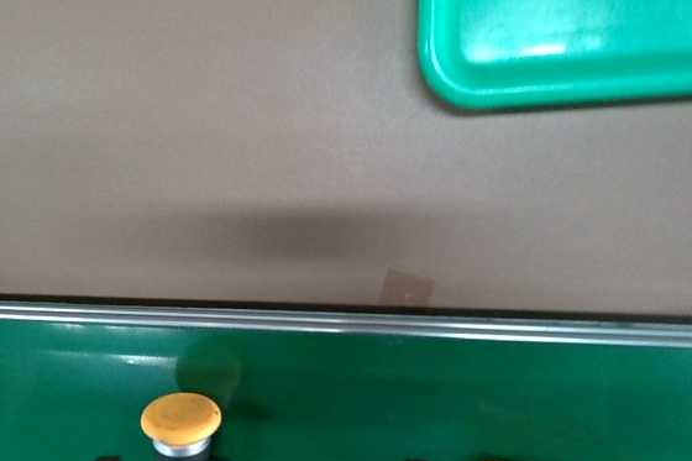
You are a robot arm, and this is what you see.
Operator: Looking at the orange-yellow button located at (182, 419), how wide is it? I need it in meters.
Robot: Somewhere near 0.039 meters.
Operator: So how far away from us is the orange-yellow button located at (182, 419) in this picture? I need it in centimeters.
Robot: Estimated at 24.1 centimeters.
